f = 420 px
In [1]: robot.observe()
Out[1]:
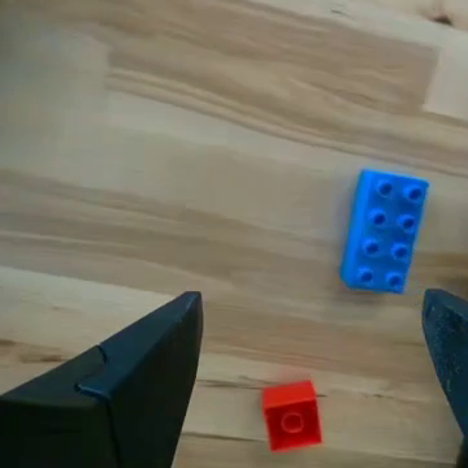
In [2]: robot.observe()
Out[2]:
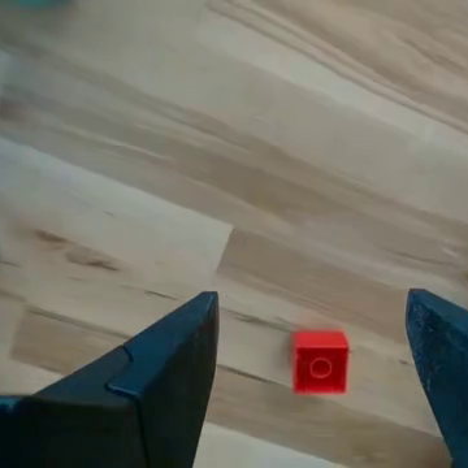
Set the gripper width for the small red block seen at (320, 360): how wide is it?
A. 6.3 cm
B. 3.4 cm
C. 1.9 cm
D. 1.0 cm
B

